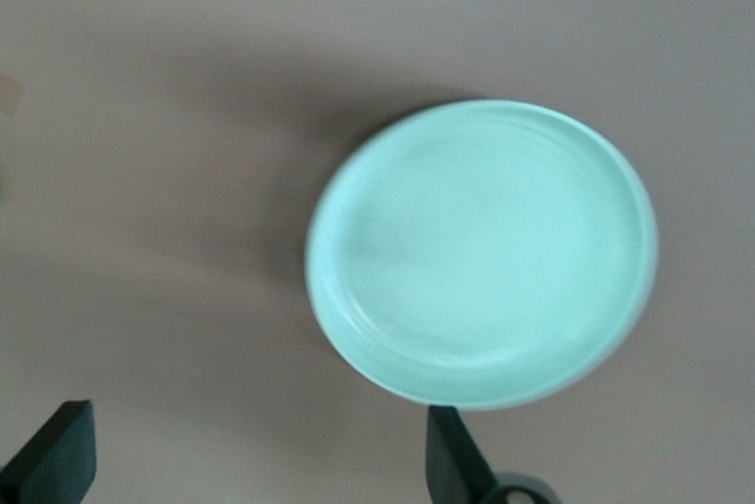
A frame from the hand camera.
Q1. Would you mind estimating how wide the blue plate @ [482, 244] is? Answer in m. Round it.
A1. 0.20 m

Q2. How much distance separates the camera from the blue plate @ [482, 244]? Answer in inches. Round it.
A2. 14 in

